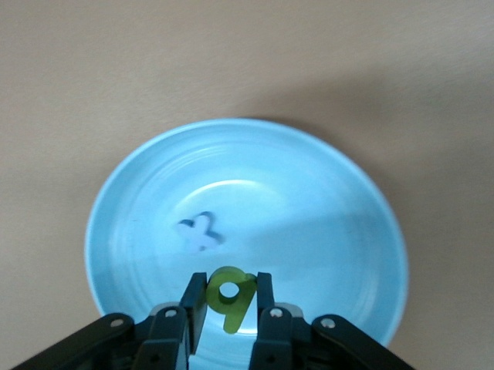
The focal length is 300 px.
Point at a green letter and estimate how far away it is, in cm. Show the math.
Position in the image: (229, 301)
Endpoints: (206, 288), (248, 307)
Size in pixels = sqrt((248 - 206)^2 + (307 - 288)^2) = 46 px
True size: about 2.3 cm
Distance = focal length * true size / size in pixels = 300 * 2.3 / 46 = 15.0 cm
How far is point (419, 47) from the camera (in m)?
0.161
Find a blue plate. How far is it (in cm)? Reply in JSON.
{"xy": [324, 200], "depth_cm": 18.4}
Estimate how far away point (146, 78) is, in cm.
18.6
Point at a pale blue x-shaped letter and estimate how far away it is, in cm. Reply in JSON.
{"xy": [199, 232], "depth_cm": 19.6}
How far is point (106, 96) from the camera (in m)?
0.193
